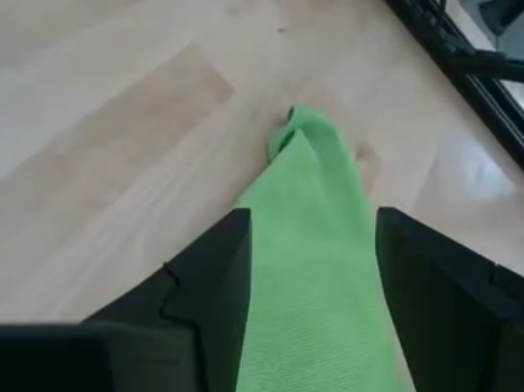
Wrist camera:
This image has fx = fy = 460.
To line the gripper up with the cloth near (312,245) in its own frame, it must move 0.123 m down.
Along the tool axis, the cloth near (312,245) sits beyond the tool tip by 0.194 m.
